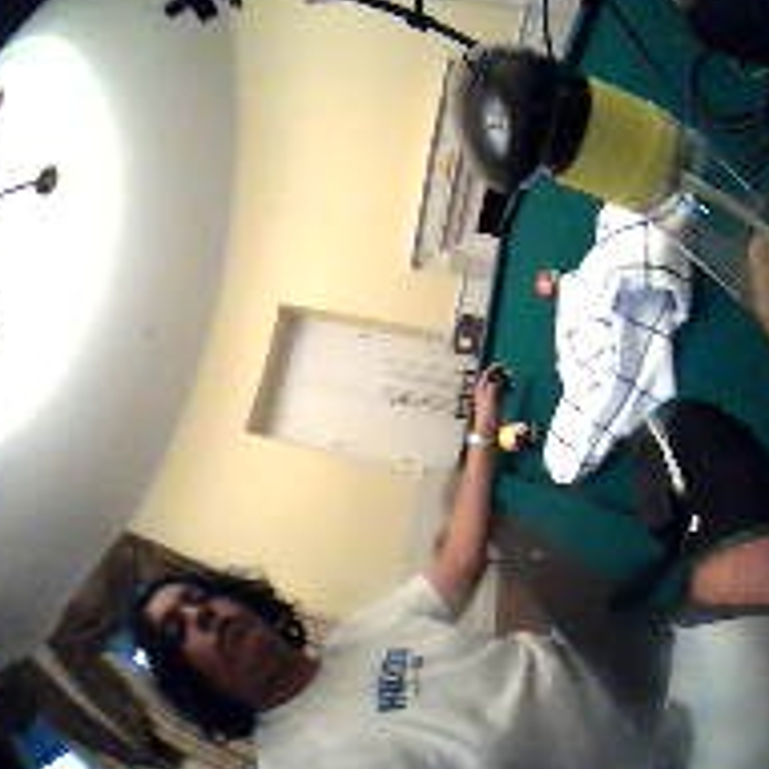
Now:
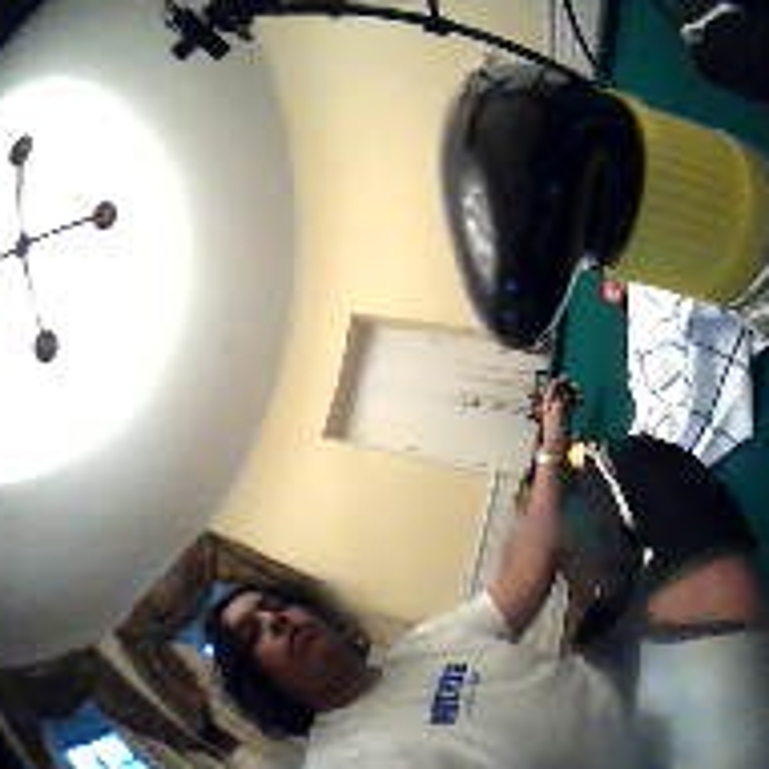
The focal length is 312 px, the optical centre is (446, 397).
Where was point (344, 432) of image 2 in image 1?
[268, 429]
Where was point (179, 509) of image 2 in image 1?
[100, 507]
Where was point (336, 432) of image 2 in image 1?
[259, 428]
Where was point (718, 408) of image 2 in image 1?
[642, 371]
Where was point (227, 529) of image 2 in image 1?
[147, 530]
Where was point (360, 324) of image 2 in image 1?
[287, 317]
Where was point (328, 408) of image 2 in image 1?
[251, 403]
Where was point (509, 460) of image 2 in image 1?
[437, 457]
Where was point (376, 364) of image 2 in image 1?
[302, 359]
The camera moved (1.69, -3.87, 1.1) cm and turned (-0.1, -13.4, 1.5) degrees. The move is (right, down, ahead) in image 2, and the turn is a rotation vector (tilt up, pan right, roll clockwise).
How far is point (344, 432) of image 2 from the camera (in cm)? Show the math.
In image 1: (268, 429)
Lens distortion: too large to triangulate
Estimated depth ≈ 339.7 cm
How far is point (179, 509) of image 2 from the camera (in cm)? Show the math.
In image 1: (100, 507)
Lens distortion: too large to triangulate
Estimated depth ≈ 232.0 cm
